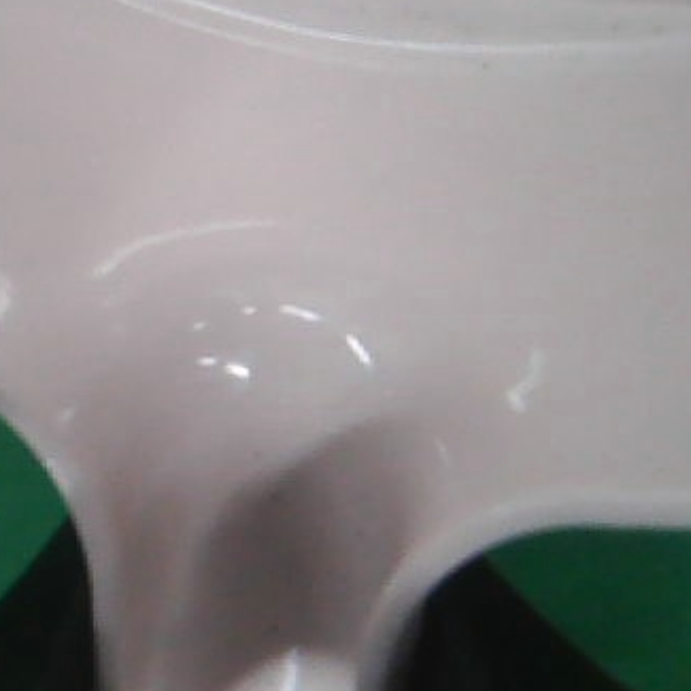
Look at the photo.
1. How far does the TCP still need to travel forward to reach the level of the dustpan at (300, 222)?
0.013 meters
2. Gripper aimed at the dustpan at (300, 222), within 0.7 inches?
No
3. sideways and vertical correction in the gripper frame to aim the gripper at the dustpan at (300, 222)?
Right 0.006 meters; up 0.037 meters
